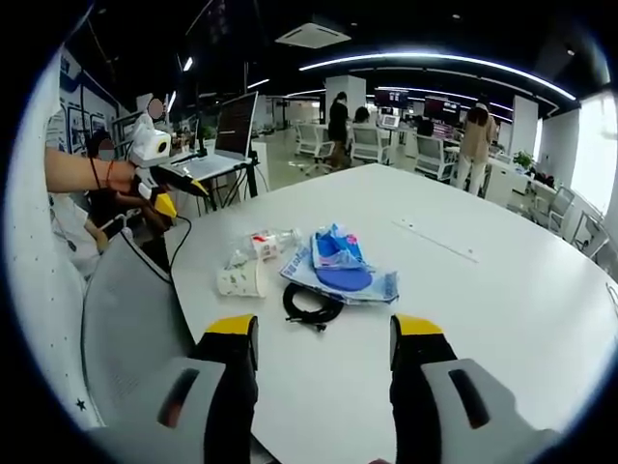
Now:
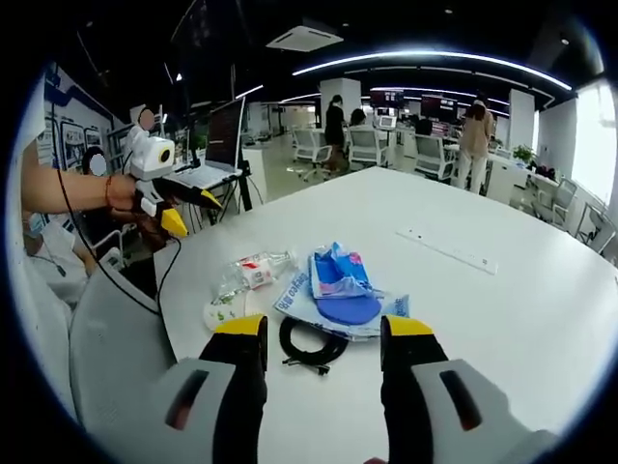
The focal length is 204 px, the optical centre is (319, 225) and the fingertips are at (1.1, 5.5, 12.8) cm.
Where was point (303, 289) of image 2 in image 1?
[305, 261]
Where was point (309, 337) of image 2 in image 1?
[309, 300]
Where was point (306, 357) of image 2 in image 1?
[306, 316]
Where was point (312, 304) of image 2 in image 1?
[312, 273]
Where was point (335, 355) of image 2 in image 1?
[332, 316]
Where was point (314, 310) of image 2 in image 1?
[314, 278]
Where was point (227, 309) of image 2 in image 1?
[239, 273]
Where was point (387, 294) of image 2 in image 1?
[379, 269]
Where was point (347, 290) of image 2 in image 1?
[344, 263]
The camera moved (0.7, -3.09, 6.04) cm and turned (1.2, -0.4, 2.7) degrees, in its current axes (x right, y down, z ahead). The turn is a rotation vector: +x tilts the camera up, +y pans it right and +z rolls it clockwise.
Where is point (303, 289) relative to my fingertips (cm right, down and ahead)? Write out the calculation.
Same point in image 1: (305, 261)
Lens distortion: too large to triangulate
Depth ≈ 34.3 cm
Right of the camera ≈ -2.8 cm
Down from the camera ≈ 11.1 cm
Offset = (right, down, depth) - fingertips = (-2.8, 11.1, 34.3) - (1.1, 5.5, 12.8) = (-3.9, 5.6, 21.5) cm
Is that point where the fingertips would close? no
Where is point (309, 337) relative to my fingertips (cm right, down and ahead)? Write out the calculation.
Same point in image 1: (309, 300)
Lens distortion: too large to triangulate
Depth ≈ 28.0 cm
Right of the camera ≈ -1.6 cm
Down from the camera ≈ 17.3 cm
Offset = (right, down, depth) - fingertips = (-1.6, 17.3, 28.0) - (1.1, 5.5, 12.8) = (-2.7, 11.8, 15.2) cm
Is that point where the fingertips would close? no
